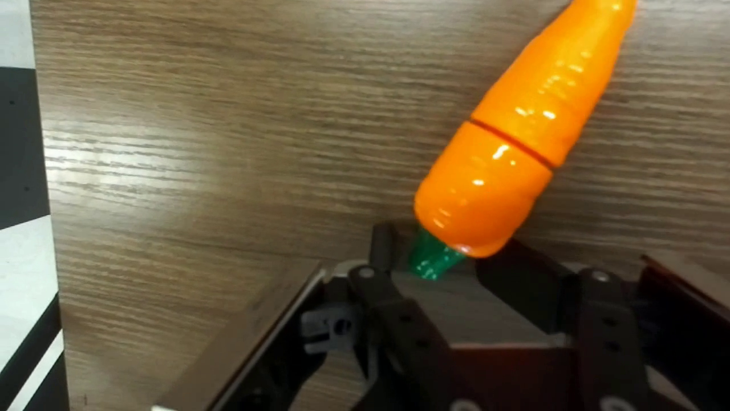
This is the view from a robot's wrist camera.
Query: Would you say the spot at pixel column 402, row 258 sits under 7 cm away from the camera? Write 1 for yes and 0 for no.
Result: 0
Query: Would you say the green stem at pixel column 434, row 257 sits under 20 cm away from the camera? Write 1 for yes and 0 for no.
Result: 1
Query: Would you say the spot at pixel column 177, row 204 sits under 12 cm away from the camera? Write 1 for yes and 0 for no.
Result: 0
Query: Would you say the spot at pixel column 268, row 320 sits under 4.6 cm away from the camera? Write 1 for yes and 0 for no.
Result: 0
Query: Would you say the spot at pixel column 305, row 286 sits under 5 cm away from the camera? Write 1 for yes and 0 for no.
Result: 0
Query: Would you say the spot at pixel column 79, row 145 sits under 30 cm away from the camera? Write 1 for yes and 0 for no.
Result: 1
Query: is the spot at pixel column 59, row 351 further away than 49 cm from cam
Write 1 for yes and 0 for no.
Result: 0
Query: What is the distance between the camera and the spot at pixel column 597, row 30 (cm)? Just the number.
Result: 12.2
